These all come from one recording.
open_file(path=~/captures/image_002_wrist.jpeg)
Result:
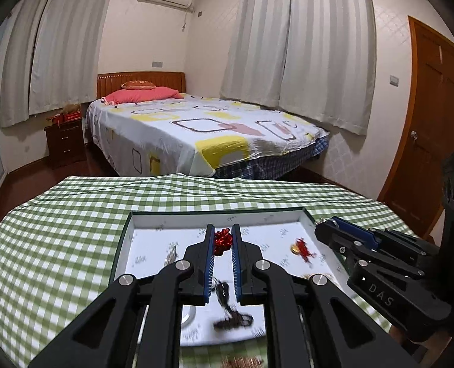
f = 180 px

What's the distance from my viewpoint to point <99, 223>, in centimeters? Point <99, 223> sits about 27.9 centimetres away.
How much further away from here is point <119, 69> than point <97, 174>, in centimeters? by 38.0 centimetres
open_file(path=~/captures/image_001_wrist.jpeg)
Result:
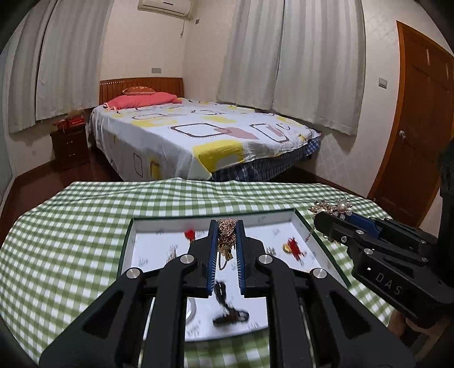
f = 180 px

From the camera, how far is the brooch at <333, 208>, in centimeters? Maybe 14.1 centimetres.
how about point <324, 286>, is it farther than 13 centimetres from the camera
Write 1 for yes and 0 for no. 0
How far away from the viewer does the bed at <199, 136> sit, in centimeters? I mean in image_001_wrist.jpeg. Close to 63.6 centimetres.
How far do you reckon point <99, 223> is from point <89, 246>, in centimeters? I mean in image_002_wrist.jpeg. Somewhere around 5.8 centimetres.
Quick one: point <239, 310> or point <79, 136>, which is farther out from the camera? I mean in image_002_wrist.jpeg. That would be point <79, 136>.
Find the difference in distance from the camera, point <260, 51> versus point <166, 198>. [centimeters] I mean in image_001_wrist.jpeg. My estimate is 106.7 centimetres.
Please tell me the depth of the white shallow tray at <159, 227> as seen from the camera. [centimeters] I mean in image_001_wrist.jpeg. About 29.4 centimetres from the camera.
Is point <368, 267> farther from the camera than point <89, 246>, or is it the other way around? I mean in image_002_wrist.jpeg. Point <89, 246>, it's more distant.
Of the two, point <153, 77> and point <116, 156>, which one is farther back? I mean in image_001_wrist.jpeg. Point <153, 77> lies farther out.
